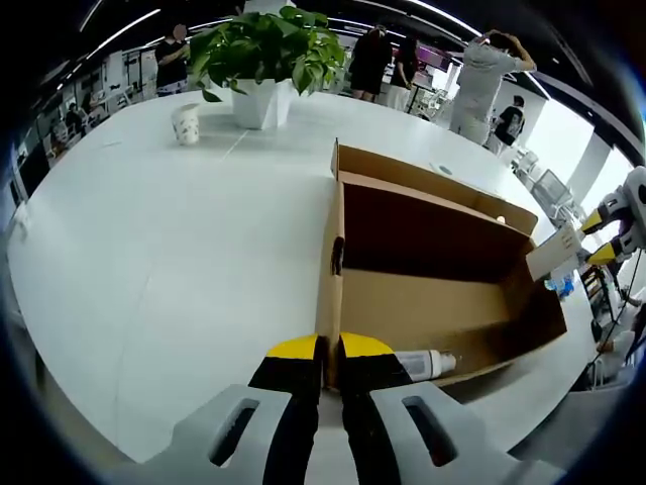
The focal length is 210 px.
Looking at this photo, what's the depth of the point at (x=247, y=352)? Use a full sentence. Along the camera's viewing axis, the point at (x=247, y=352) is 15.8 centimetres out.
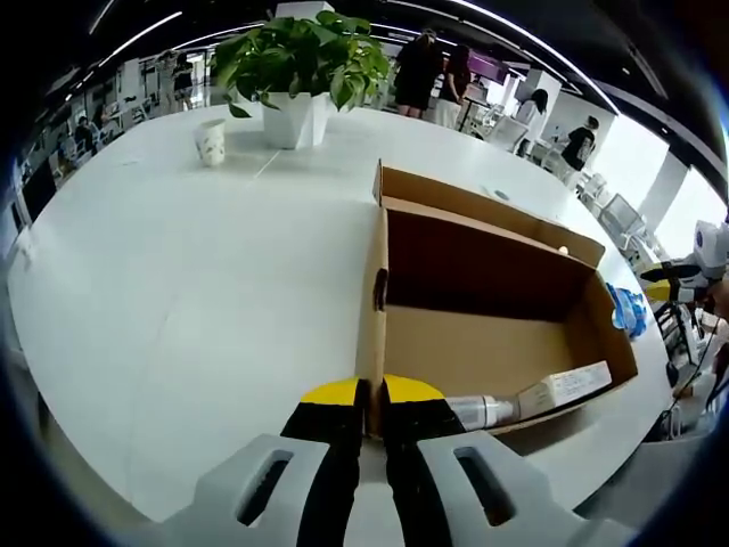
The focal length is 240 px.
Looking at this photo, what's the depth of the point at (x=232, y=251)? Use a full sentence. Along the camera's viewing axis, the point at (x=232, y=251) is 24.2 centimetres out.
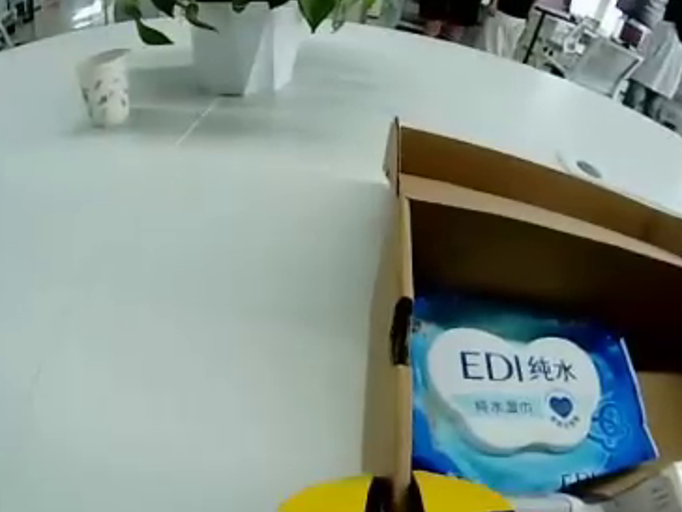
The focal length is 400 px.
Looking at this photo, what's the depth of the point at (x=64, y=340)? Use a full sentence. Along the camera's viewing axis, the point at (x=64, y=340) is 20.9 centimetres out.
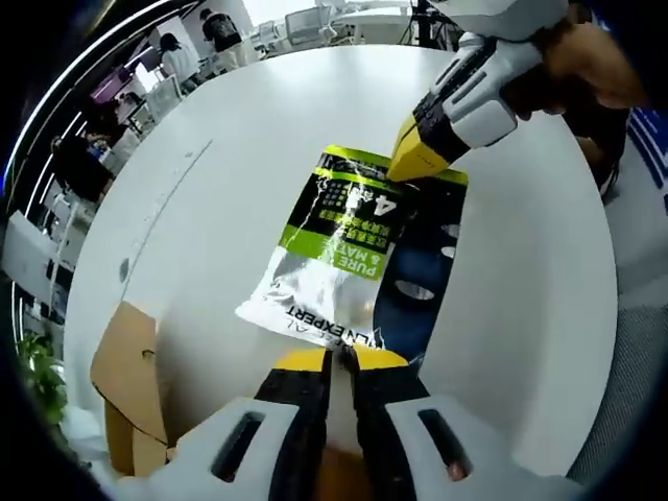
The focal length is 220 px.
Looking at this photo, what's the depth of the point at (x=409, y=89)? Use a full sentence. Along the camera's viewing axis, the point at (x=409, y=89) is 23.8 centimetres out.
